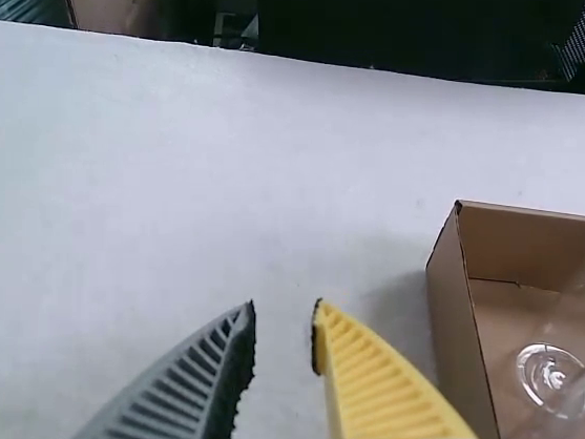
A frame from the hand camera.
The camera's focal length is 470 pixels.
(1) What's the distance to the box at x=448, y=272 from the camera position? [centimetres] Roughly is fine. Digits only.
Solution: 23
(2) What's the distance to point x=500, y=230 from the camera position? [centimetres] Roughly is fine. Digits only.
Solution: 24
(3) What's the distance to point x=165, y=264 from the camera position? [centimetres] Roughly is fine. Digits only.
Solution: 25
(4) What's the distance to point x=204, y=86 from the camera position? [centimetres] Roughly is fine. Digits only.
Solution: 39
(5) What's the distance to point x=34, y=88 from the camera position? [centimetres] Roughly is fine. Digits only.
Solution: 36
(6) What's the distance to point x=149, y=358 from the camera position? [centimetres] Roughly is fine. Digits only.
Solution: 22
